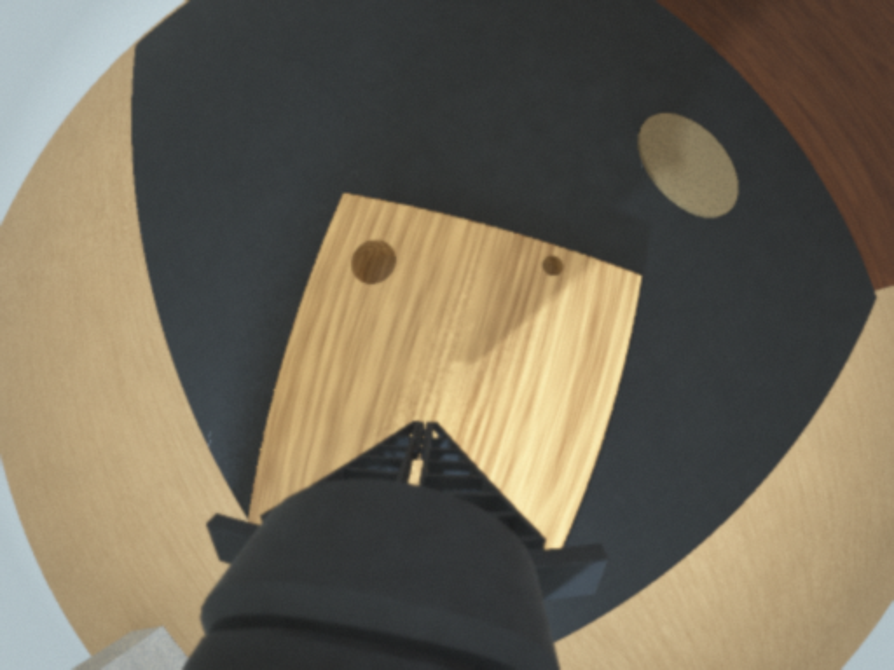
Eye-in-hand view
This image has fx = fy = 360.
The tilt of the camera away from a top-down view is 7°.
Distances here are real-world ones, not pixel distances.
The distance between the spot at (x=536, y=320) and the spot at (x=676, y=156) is 7.5 inches.
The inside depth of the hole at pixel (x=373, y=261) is 1.0 inches.
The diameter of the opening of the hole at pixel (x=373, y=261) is 1.0 inches.
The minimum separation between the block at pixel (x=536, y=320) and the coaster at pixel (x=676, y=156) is 3.5 inches.
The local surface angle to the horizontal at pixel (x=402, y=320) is 0°.
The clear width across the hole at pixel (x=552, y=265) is 0.4 inches.
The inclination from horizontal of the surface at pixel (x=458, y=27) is 0°.
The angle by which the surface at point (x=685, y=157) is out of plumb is 90°.
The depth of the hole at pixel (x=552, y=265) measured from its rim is 0.5 inches.
